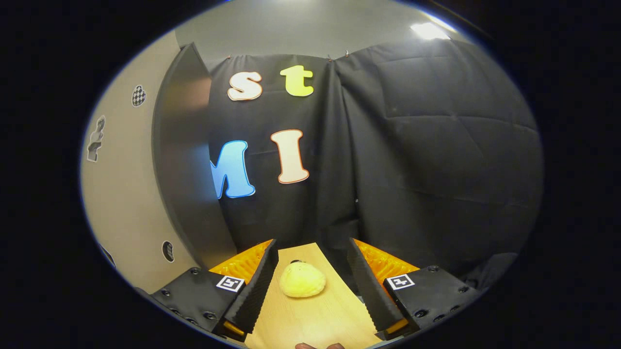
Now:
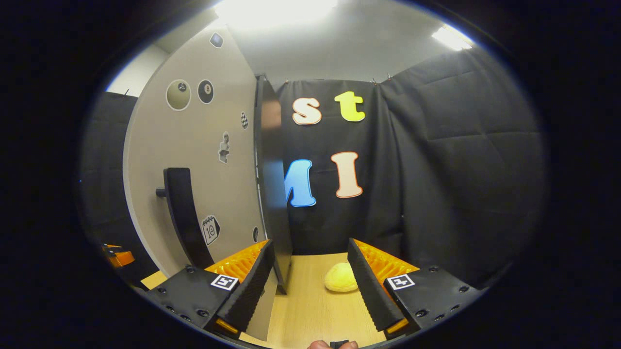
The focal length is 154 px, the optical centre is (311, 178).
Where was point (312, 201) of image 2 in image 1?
[251, 190]
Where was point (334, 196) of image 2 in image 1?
[276, 182]
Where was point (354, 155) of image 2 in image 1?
[298, 133]
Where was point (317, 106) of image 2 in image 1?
[258, 81]
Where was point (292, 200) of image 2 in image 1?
[227, 191]
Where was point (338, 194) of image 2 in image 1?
[281, 179]
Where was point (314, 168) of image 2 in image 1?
[250, 150]
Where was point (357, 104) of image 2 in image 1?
[305, 79]
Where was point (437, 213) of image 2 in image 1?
[398, 198]
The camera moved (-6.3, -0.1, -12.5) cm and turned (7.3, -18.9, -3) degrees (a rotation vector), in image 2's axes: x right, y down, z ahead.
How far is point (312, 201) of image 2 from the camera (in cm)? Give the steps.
Same point in image 1: (251, 190)
Lens distortion: small
Without the rotation = (251, 190) rotated by (-7.3, 18.9, 3) degrees = (303, 207)
Disparity in x = 303 - 312 = -9 px, too small to triangulate
Estimated depth ~ 88.9 cm
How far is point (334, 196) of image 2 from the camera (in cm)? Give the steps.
Same point in image 1: (276, 182)
Lens distortion: small
Without the rotation = (276, 182) rotated by (-7.3, 18.9, 3) degrees = (327, 201)
Disparity in x = 327 - 334 = -7 px, too small to triangulate
Estimated depth ~ 91.2 cm
